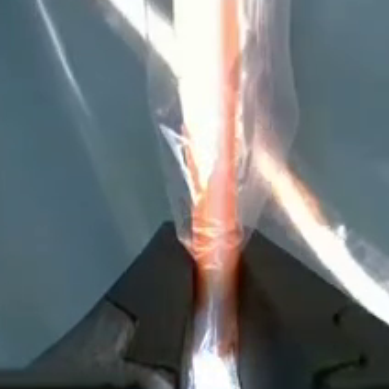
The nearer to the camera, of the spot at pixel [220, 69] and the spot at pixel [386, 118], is the spot at pixel [220, 69].
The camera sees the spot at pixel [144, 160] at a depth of 19.7 cm.
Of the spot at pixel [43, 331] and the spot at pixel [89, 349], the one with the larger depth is the spot at pixel [43, 331].
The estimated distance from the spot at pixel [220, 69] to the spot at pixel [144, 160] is 10.6 cm.
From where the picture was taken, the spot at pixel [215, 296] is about 9.3 cm away.
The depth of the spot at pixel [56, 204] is 18.4 cm.
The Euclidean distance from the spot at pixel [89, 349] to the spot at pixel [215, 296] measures 3.3 cm.
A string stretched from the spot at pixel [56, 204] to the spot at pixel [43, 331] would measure 3.8 cm.
